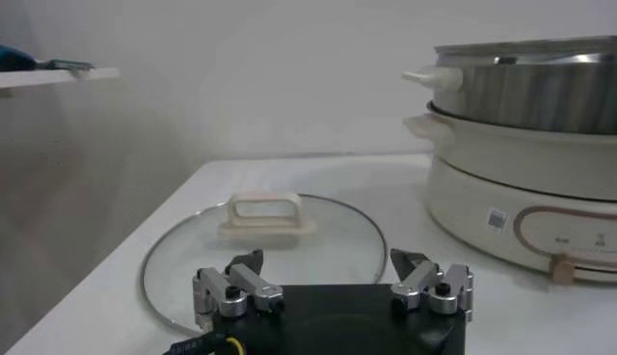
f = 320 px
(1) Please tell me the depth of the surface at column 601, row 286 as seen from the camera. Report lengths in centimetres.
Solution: I'd say 30 centimetres.
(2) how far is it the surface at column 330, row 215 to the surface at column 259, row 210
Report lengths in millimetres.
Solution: Approximately 111 millimetres.
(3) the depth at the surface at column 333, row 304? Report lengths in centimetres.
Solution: It's roughly 15 centimetres from the lens.
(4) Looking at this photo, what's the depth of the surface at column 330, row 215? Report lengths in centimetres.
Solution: The depth is 45 centimetres.
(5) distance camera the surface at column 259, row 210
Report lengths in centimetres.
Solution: 39 centimetres from the camera.
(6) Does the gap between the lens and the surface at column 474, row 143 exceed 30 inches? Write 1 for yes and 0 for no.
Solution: 0
